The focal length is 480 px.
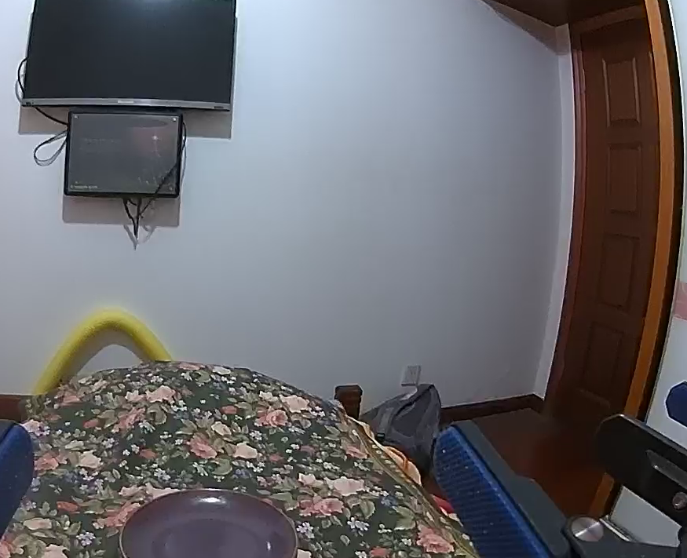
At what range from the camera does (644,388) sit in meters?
1.209

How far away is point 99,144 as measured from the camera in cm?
139.3

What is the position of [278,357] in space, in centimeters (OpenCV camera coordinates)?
(-24.9, 30.4, 184.7)

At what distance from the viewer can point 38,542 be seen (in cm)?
37.5

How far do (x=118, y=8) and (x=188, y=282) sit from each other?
40.50 inches

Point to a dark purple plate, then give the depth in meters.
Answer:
[209,541], 0.474 meters

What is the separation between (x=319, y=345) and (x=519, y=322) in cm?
109.7

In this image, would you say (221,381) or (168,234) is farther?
(168,234)

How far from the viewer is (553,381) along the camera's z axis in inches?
92.62

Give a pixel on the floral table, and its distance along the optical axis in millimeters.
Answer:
(235, 433), 768 millimeters

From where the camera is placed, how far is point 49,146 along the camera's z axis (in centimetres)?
138.9

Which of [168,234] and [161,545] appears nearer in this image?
[161,545]

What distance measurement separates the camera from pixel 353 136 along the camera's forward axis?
6.008ft

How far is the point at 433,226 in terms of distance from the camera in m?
2.038

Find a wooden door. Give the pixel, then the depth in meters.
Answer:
(619, 253), 1.998 meters

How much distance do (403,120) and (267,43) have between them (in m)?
0.628

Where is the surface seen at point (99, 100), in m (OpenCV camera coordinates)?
(-0.777, -0.604, 1.366)

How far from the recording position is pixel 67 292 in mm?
1486

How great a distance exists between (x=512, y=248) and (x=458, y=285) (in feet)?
1.206

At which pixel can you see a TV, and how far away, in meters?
(130, 50), 1.384 meters

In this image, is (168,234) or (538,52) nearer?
(168,234)
